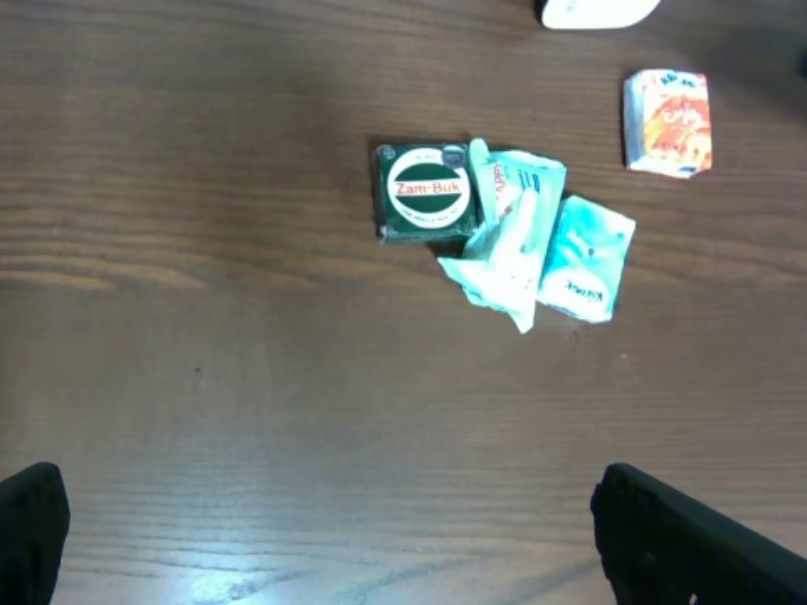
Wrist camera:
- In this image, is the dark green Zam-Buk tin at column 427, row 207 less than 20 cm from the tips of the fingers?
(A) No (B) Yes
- (A)
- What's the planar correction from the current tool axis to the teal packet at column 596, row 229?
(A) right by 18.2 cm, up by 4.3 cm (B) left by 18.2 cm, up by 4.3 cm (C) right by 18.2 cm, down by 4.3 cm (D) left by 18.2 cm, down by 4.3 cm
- (C)
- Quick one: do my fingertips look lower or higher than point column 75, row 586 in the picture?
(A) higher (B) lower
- (A)
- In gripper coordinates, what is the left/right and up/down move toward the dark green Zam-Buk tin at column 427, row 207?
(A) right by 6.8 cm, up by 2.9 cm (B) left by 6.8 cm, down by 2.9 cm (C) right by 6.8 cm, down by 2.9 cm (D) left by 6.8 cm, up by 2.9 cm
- (C)
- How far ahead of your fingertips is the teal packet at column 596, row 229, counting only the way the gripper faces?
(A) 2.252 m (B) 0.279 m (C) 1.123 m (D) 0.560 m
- (B)
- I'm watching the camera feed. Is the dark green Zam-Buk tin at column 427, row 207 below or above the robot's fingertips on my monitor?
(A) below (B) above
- (B)
